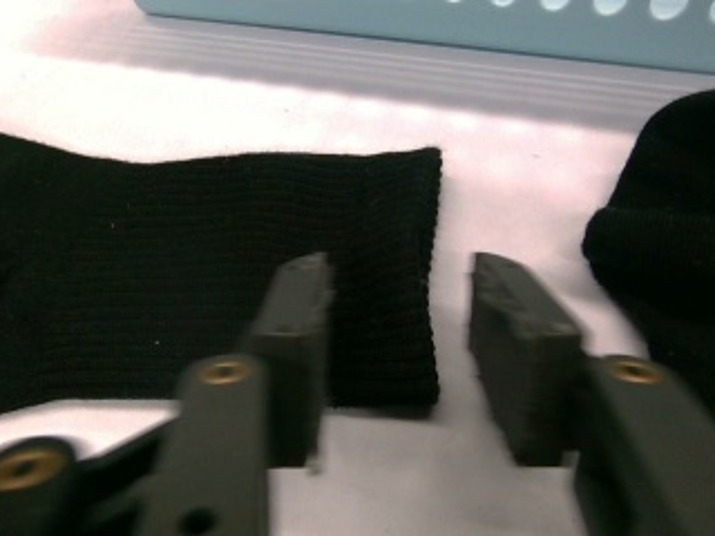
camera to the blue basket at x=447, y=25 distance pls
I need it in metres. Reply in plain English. The camera is separated from the blue basket at x=447, y=25 by 0.159 metres.
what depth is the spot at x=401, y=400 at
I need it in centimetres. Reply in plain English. Looking through the camera, the spot at x=401, y=400 is about 9.4 centimetres away.
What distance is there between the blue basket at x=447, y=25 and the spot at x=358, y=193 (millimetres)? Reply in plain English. The straight-line distance between the blue basket at x=447, y=25 and the spot at x=358, y=193 is 80 millimetres.
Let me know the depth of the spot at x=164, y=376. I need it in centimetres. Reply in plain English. From the viewpoint of this photo, the spot at x=164, y=376 is 9.5 centimetres away.
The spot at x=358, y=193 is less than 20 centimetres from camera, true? Yes
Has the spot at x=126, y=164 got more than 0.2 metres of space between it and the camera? No
